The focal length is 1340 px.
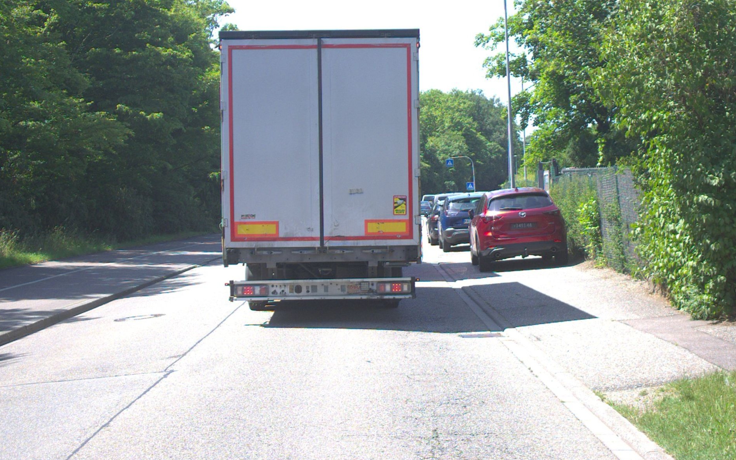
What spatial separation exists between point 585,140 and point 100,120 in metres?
17.9

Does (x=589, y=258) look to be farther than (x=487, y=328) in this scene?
Yes

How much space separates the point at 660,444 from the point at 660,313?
844cm

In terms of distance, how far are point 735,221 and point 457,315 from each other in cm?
506

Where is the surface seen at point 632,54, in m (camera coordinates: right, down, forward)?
(2.95, -1.94, 14.93)

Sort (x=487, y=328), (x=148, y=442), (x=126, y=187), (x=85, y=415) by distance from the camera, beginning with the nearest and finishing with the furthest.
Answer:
1. (x=148, y=442)
2. (x=85, y=415)
3. (x=487, y=328)
4. (x=126, y=187)

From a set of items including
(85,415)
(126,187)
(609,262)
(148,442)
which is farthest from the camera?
(126,187)

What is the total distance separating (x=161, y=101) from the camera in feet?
167

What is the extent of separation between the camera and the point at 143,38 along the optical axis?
52268 millimetres

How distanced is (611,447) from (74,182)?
45.5m

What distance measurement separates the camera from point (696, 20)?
14107 millimetres

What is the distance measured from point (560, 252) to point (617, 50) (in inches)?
407

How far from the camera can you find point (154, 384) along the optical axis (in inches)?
453

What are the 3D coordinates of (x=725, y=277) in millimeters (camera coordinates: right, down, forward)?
(3904, 514, 14607)

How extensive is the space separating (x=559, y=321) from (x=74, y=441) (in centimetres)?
929

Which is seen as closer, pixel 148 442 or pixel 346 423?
pixel 148 442

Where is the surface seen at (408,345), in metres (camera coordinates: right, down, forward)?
(0.46, 1.28, 14.98)

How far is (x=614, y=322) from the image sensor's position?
1632 cm

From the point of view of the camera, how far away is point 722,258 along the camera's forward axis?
1467cm

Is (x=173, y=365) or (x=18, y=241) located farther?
(x=18, y=241)

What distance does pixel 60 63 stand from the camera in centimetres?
4197

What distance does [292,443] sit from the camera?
8630 mm

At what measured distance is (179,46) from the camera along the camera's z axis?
171 feet
